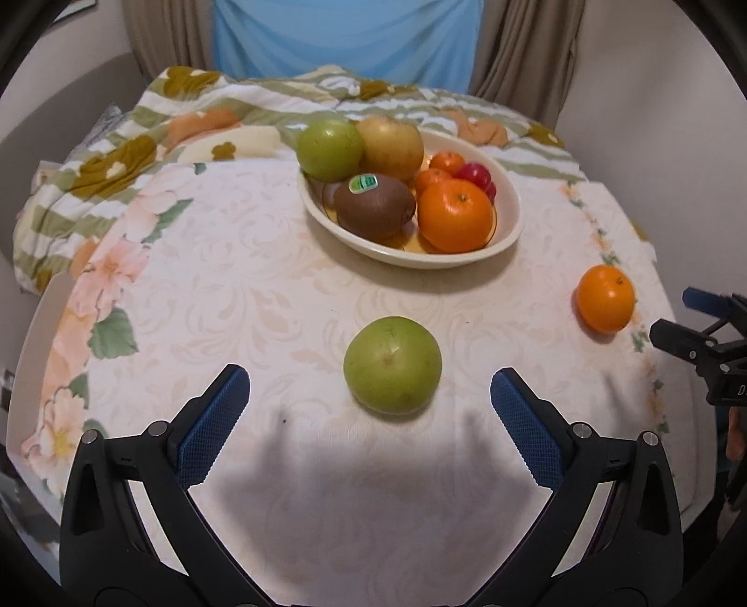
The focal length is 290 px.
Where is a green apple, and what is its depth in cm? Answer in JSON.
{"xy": [392, 361], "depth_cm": 12.8}
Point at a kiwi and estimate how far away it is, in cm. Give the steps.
Position in the image: (374, 205)
Opposite edges: (334, 206), (415, 206)
Apparent span = 415 − 334 = 81 px
True span ≈ 5.9 cm
Depth = focal length × true span ÷ apparent span = 290 × 5.9 ÷ 81 = 21.1 cm
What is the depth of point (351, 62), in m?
1.116
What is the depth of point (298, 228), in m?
0.235
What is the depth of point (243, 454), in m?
0.133
